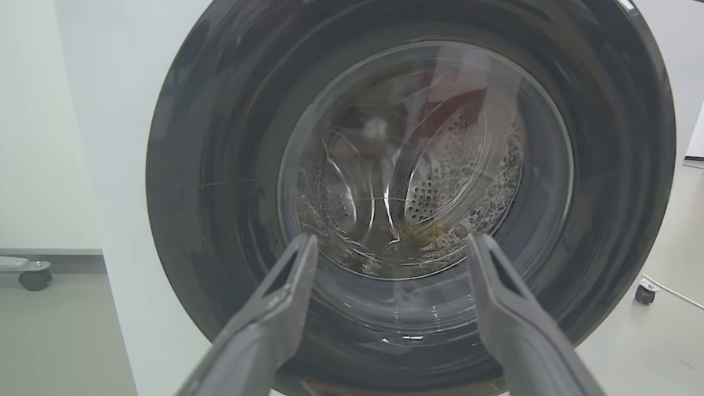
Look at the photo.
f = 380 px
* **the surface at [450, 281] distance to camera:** 17 inches.
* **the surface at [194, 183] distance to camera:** 13 inches.
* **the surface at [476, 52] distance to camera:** 14 inches.
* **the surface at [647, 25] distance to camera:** 12 inches.
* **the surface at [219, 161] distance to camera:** 13 inches.
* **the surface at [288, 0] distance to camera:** 12 inches.
